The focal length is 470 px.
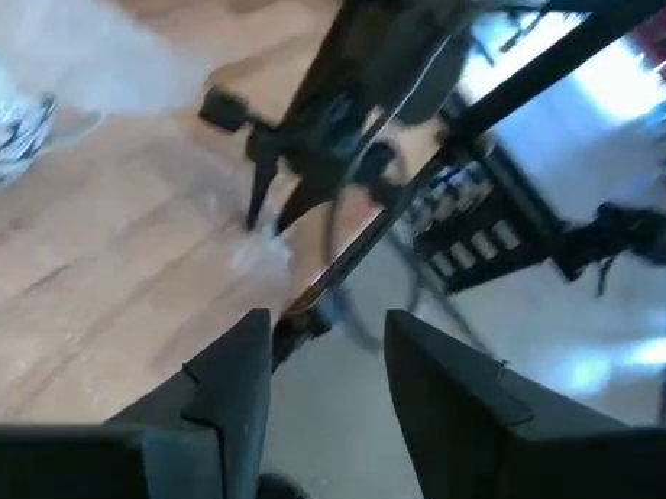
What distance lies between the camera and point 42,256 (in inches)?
12.02

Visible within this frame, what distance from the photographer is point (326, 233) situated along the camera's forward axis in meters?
0.477

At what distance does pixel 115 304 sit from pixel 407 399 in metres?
0.289

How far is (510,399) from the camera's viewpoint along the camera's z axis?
6.7 cm

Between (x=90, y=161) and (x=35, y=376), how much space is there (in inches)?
6.63

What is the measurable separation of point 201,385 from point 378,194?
362mm

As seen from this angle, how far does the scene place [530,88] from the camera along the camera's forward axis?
61.3cm

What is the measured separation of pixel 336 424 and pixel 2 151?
1189mm

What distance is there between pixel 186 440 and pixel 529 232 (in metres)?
0.726

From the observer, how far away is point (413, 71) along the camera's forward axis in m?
0.297

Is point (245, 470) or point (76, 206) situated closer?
point (245, 470)

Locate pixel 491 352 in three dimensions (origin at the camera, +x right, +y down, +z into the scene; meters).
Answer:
(0.585, 0.383, 1.801)

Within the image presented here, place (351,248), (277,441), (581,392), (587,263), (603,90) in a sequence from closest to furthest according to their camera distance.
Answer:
(351,248) < (587,263) < (277,441) < (581,392) < (603,90)

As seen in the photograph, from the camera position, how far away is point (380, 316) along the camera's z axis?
1.540 m

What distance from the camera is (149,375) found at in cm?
32.1

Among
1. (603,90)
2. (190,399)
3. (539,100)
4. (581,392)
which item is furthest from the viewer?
(603,90)

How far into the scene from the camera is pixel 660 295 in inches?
115.51

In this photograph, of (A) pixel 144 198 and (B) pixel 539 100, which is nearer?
(A) pixel 144 198

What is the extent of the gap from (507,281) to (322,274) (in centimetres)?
176.7

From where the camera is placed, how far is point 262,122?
0.386m

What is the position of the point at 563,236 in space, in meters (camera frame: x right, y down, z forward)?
(0.336, -0.019, 0.718)

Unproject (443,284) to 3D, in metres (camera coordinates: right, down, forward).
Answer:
(0.189, 0.060, 0.831)

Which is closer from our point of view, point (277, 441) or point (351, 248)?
point (351, 248)
